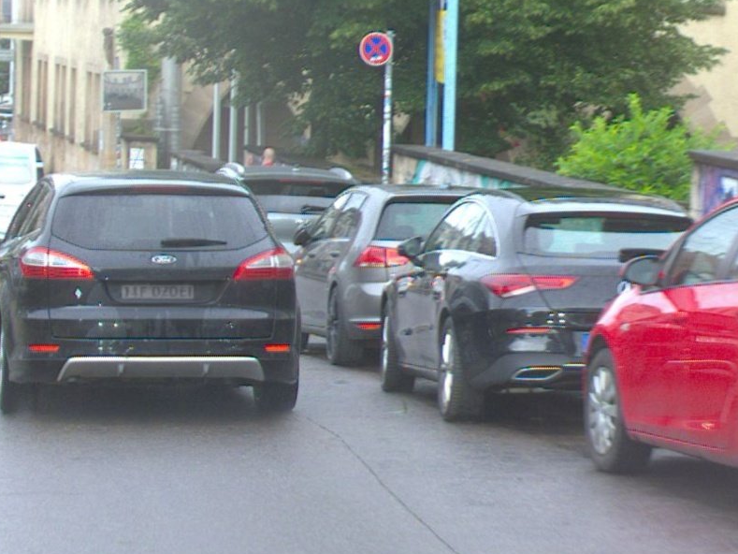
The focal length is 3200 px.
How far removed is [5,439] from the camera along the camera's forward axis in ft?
60.3

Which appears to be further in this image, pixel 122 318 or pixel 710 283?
pixel 122 318

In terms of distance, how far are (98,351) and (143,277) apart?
1.60 feet

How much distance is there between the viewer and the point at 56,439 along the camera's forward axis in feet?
58.7

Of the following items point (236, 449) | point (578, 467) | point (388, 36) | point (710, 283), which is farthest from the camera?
point (388, 36)

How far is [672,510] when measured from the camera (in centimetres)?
1455

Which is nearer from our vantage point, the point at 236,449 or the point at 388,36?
the point at 236,449

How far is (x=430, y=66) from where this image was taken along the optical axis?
157 feet

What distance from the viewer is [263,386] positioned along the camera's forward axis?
18539mm

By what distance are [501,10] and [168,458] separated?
2962 centimetres

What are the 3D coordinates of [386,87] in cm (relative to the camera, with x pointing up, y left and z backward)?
(279, -27, -4767)

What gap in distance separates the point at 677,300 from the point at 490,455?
6.68 feet

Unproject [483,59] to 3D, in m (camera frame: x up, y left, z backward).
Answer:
(2.89, -1.53, -42.84)

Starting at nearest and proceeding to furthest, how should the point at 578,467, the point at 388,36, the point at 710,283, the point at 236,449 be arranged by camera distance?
the point at 710,283 < the point at 578,467 < the point at 236,449 < the point at 388,36

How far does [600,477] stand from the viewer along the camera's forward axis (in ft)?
53.0

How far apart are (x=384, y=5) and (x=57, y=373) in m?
27.5

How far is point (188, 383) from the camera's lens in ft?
60.3

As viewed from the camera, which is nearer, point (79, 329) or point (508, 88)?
point (79, 329)

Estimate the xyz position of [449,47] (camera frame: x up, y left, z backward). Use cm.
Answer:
(344, -121, -4822)

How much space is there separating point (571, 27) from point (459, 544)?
110 feet

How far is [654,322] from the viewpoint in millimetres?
15765

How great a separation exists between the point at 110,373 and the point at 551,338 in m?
2.51

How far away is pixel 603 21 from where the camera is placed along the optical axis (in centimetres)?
4718
